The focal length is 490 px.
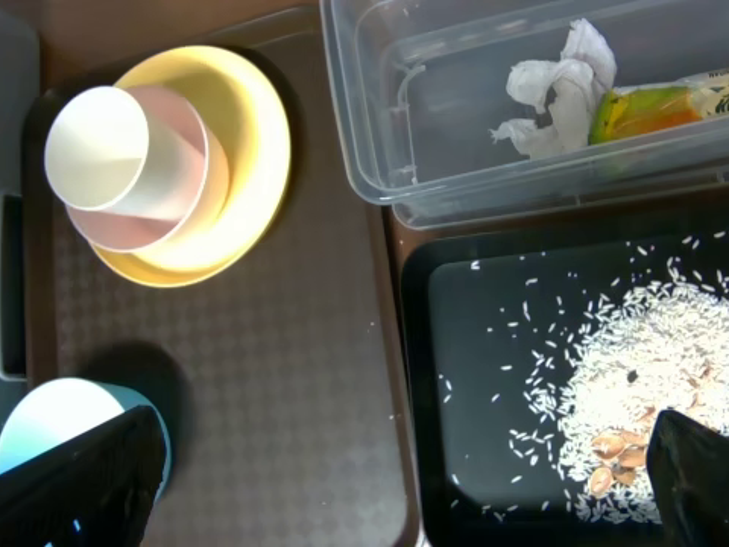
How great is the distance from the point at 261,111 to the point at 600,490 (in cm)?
34.2

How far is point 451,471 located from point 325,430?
8.8 cm

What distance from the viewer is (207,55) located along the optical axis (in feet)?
1.256

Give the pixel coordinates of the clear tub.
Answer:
(375,139)

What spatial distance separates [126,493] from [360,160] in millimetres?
193

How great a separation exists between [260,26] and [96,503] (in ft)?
1.270

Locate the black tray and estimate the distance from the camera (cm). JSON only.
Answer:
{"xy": [480, 335], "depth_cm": 31.4}

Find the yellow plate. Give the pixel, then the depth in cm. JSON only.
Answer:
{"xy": [245, 199], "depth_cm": 37.1}

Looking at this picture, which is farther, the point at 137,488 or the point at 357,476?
the point at 357,476

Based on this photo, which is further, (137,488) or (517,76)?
(517,76)

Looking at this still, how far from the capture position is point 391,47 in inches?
13.62

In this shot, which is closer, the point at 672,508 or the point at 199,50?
the point at 672,508

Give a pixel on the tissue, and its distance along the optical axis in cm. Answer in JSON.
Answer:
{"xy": [561, 90], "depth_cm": 28.0}

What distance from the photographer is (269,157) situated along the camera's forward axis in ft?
1.204

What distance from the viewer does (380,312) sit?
33.5 centimetres

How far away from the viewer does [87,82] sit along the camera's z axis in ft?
1.430

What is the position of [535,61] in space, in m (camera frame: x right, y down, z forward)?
(0.108, -0.134, 0.302)

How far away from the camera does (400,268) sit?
33.4 centimetres

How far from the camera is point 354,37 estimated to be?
0.924 ft

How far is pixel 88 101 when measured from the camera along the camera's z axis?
0.312 m

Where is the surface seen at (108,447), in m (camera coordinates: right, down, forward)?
(-0.041, 0.028, 0.082)

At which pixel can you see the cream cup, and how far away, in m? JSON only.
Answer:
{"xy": [123, 152], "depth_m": 0.307}
